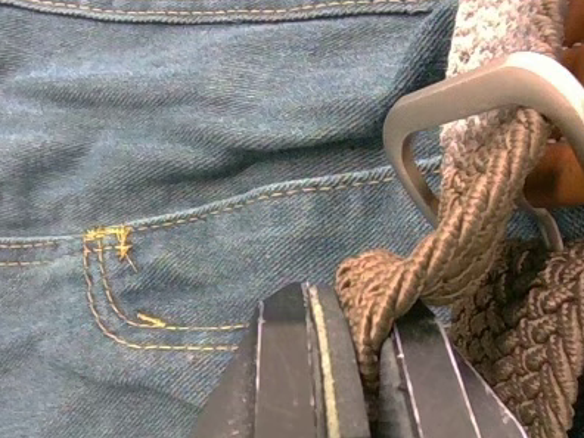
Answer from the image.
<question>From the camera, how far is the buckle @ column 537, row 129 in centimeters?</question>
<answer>approximately 7.8 centimetres</answer>
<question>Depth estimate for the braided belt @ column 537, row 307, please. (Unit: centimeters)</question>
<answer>approximately 9.0 centimetres</answer>
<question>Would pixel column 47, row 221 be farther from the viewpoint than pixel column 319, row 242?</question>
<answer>yes</answer>
